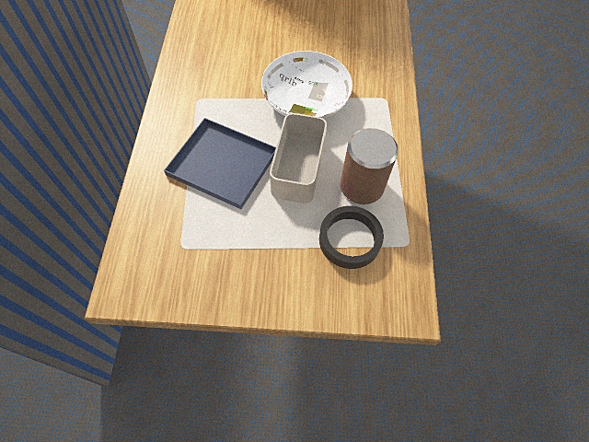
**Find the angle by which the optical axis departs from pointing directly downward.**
28 deg.

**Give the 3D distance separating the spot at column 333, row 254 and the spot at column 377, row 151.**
6.4 in.

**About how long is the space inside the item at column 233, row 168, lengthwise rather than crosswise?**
5.6 in.

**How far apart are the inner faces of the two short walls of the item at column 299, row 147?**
5.2 in.

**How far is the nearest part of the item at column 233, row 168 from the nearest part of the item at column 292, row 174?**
0.2 in.

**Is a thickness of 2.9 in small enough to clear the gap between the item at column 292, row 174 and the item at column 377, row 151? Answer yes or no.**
No.

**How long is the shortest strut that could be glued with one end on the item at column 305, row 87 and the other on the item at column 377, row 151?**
3.8 in.

